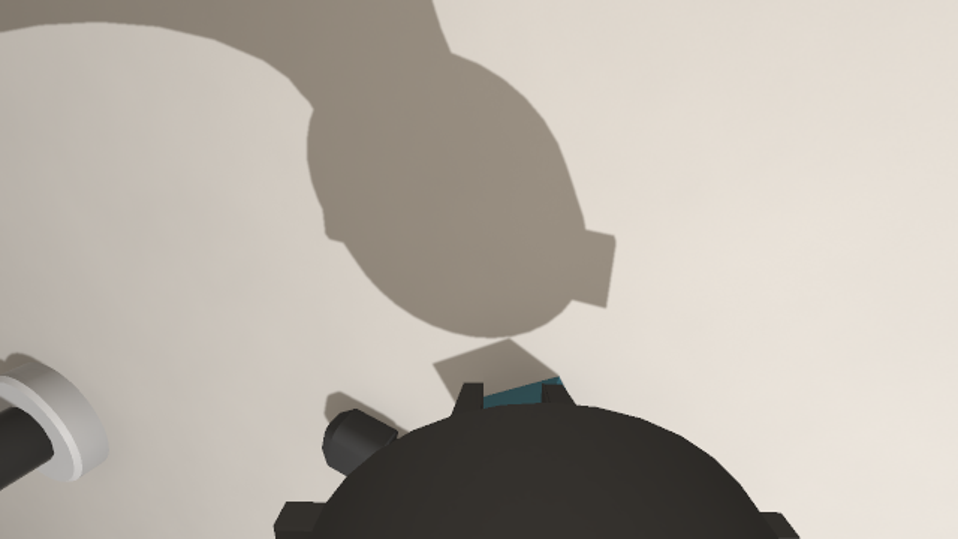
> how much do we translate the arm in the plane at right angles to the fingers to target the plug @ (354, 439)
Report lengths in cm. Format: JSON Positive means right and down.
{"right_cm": -6.6, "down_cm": 5.4}
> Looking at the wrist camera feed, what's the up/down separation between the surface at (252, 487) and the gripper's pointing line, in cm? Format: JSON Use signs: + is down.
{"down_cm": 13.4}
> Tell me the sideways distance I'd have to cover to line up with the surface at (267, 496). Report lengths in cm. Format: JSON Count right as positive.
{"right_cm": -14.1}
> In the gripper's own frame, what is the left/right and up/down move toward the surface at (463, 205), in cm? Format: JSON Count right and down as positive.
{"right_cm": -1.6, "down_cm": -5.0}
